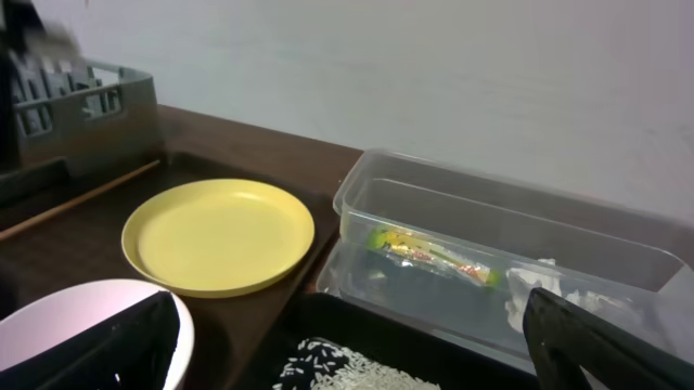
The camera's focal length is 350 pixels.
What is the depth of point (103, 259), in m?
0.33
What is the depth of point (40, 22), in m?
0.29
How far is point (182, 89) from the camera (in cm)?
68.3
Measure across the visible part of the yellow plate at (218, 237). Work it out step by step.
Real span ≈ 18.1 cm
Opposite edges: (121, 238), (312, 238)
Span in the image = 312 - 121 = 191 px
